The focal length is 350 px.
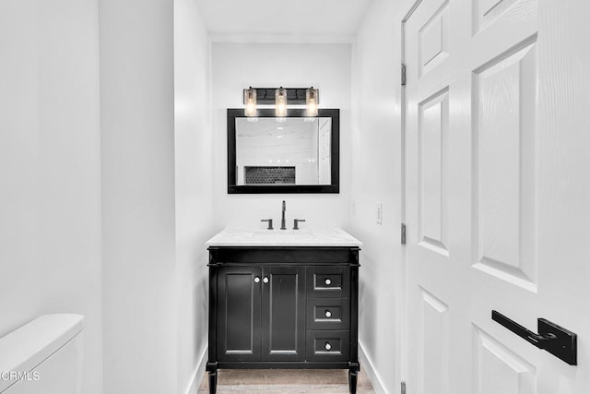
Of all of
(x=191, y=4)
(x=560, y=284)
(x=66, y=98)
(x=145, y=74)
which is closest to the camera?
(x=560, y=284)

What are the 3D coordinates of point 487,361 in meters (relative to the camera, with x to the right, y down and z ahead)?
(0.56, 0.48, 1.03)

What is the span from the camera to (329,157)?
2891 millimetres

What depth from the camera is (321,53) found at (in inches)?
113

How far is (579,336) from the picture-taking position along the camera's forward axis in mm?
702

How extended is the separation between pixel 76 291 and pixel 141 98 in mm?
1015

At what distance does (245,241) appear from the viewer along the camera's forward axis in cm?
215

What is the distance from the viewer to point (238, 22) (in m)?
2.56

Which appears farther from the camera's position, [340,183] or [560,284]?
[340,183]

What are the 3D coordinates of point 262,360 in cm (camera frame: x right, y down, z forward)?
(-20, 100, 214)

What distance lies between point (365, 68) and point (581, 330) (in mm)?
2082

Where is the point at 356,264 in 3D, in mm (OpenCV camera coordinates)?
(379, 416, 2158)

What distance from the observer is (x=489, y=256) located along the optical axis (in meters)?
1.01

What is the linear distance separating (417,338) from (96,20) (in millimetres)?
1749

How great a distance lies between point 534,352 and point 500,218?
34 centimetres

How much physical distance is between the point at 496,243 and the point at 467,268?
0.17m

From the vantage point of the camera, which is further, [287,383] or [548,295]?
[287,383]

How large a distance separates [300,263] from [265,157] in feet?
3.45

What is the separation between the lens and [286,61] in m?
2.87

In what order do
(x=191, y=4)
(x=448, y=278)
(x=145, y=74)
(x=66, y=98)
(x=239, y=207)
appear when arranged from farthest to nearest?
(x=239, y=207)
(x=191, y=4)
(x=145, y=74)
(x=448, y=278)
(x=66, y=98)

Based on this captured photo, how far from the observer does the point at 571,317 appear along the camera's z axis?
0.72 m

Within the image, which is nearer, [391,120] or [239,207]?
[391,120]

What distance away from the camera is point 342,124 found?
2.90m
